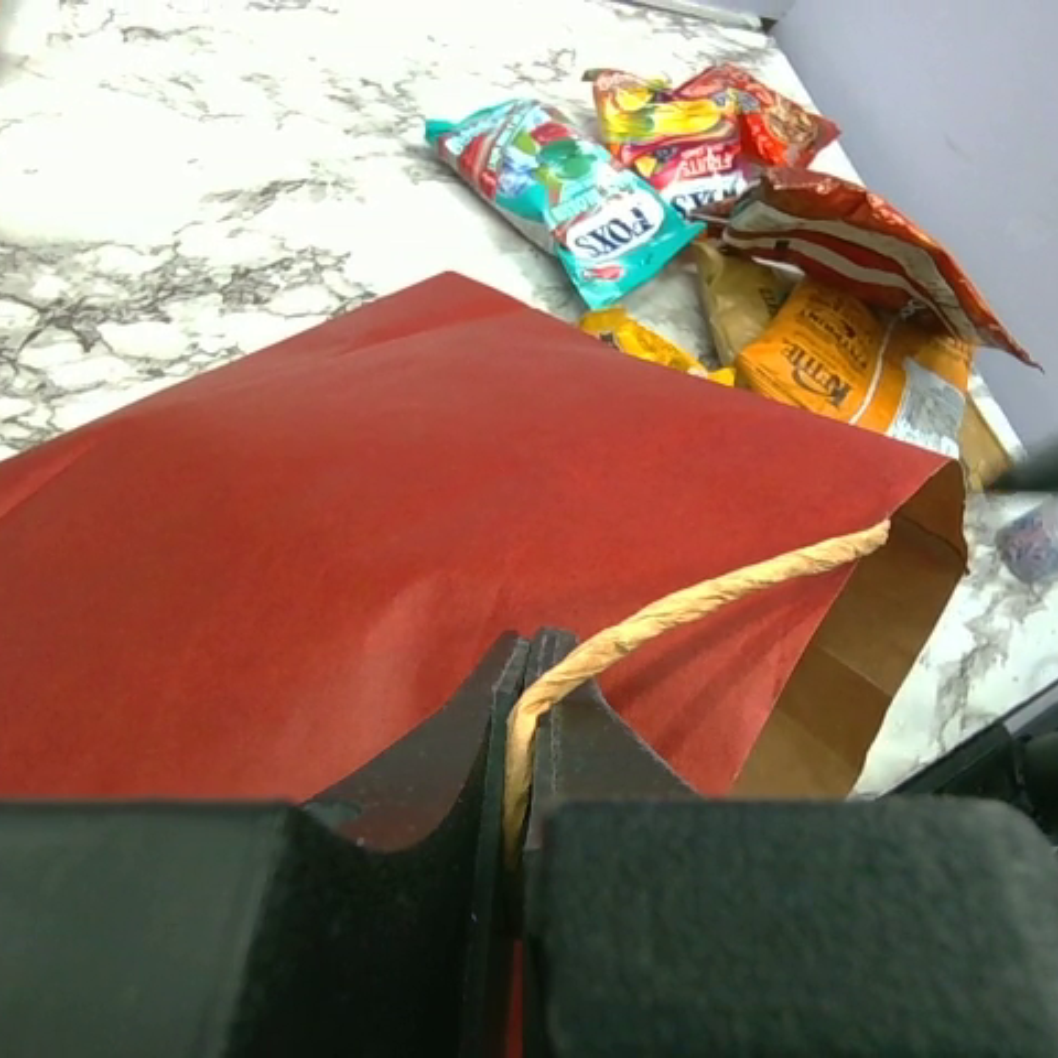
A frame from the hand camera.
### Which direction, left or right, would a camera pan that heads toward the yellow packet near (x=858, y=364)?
Right

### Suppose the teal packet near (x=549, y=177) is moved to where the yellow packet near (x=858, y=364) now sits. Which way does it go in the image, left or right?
Right

